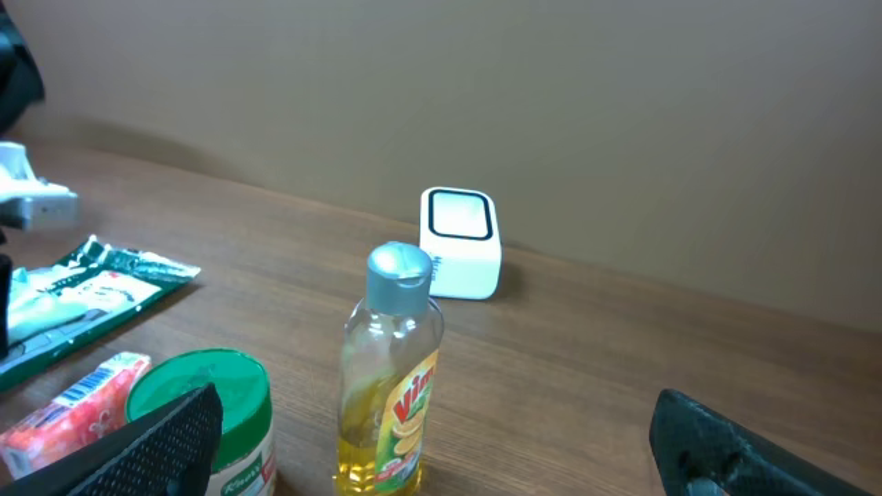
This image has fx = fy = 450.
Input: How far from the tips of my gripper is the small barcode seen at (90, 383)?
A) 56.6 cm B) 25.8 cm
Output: B
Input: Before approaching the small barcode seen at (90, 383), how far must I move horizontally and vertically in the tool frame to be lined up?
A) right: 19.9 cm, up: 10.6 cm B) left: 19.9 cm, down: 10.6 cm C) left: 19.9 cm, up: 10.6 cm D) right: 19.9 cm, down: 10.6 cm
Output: B
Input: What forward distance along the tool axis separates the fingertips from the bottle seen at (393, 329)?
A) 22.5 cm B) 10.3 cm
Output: B
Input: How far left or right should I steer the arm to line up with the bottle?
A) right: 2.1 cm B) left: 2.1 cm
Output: B
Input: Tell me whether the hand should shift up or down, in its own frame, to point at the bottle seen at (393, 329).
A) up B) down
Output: B
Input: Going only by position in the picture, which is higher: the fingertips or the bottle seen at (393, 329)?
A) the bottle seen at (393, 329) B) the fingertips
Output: A
